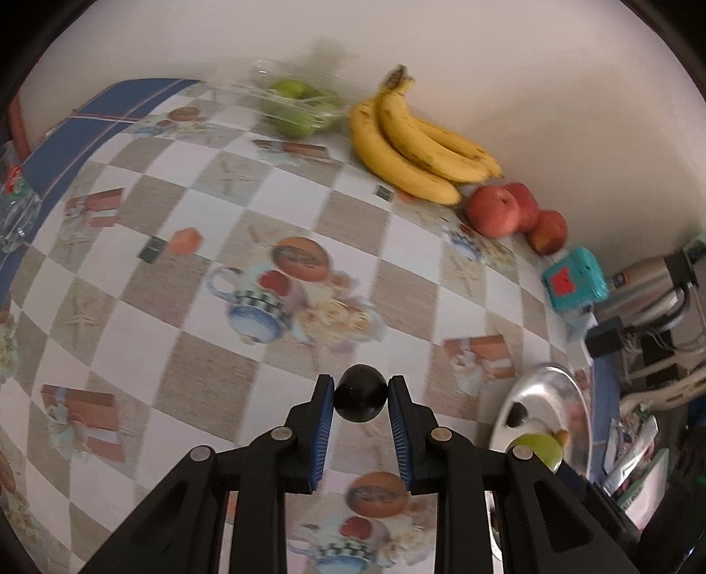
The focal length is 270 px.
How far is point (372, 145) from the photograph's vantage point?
266mm

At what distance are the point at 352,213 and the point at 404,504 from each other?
0.873 ft

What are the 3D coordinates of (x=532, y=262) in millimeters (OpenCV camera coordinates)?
(276, -76, 359)

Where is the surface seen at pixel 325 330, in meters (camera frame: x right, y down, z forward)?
(-0.025, 0.015, 0.208)

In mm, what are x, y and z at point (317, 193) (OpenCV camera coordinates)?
(-41, -118, 251)

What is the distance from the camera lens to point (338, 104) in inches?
10.21

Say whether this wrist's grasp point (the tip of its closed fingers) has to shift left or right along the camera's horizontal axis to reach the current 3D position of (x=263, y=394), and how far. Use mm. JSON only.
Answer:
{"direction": "left", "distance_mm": 65}

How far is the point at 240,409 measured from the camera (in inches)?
6.50

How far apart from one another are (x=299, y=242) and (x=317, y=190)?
6.7 centimetres

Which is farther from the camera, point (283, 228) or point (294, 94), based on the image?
point (294, 94)

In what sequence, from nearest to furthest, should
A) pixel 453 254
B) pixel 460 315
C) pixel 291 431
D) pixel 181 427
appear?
pixel 291 431
pixel 181 427
pixel 460 315
pixel 453 254

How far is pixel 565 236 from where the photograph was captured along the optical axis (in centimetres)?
33.7

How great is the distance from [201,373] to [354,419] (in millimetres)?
116

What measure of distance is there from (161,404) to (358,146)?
31.6cm

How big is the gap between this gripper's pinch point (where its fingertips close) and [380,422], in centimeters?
8.4

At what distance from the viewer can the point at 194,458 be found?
61 mm

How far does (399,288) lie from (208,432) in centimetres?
19.7

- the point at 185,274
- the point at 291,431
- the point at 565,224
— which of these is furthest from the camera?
the point at 565,224

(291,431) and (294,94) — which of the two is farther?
(294,94)

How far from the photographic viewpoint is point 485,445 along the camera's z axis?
218mm

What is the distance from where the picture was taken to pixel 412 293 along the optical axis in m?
0.247

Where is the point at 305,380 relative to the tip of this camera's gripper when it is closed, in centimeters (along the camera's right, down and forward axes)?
(-3.8, 1.5, 5.8)

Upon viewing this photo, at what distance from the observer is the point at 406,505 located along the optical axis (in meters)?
0.175

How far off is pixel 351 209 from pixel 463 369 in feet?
0.621

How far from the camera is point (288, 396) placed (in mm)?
181

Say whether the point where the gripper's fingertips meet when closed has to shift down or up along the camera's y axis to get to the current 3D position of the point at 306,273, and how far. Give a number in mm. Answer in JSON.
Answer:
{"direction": "up", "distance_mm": 65}
